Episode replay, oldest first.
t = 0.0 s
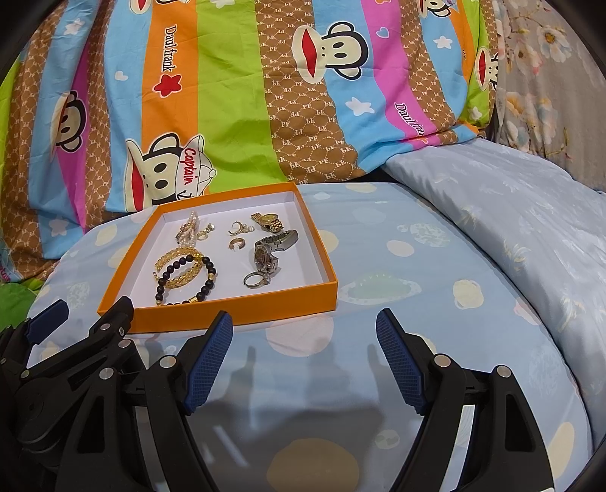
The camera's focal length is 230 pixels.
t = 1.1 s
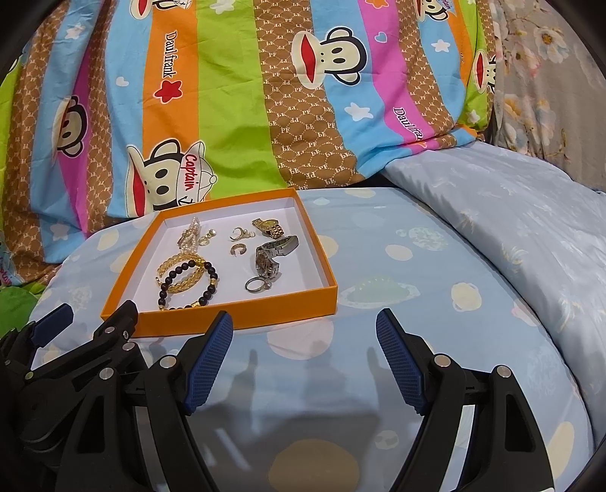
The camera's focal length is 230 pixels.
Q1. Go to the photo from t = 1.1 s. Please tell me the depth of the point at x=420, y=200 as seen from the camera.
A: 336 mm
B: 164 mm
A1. A

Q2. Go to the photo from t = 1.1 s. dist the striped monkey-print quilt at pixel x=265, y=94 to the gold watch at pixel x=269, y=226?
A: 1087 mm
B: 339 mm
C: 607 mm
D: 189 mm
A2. B

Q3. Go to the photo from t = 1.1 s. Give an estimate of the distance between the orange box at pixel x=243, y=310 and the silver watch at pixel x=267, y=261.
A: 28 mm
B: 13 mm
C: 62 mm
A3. C

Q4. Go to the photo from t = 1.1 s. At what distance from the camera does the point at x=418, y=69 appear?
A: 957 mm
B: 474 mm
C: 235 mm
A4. B

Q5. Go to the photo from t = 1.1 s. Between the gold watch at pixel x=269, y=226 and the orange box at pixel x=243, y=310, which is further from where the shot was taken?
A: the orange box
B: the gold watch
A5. B

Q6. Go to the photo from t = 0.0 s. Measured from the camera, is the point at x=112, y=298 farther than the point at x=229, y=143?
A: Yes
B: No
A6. B

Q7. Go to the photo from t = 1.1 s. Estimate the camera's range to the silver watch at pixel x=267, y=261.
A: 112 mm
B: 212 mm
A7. B

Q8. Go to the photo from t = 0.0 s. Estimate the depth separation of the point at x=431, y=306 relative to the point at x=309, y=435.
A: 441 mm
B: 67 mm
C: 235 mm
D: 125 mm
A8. B

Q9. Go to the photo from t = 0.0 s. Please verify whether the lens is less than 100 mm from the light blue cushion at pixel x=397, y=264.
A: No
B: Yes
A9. A

